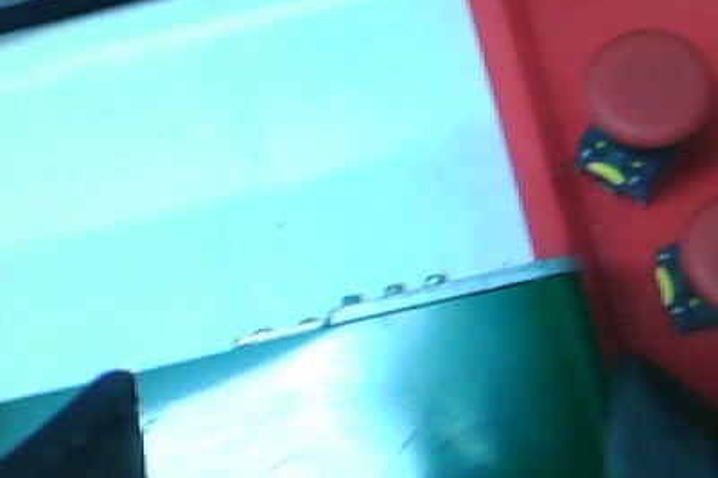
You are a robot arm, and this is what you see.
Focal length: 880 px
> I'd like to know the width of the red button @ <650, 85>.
roughly 3.5 centimetres
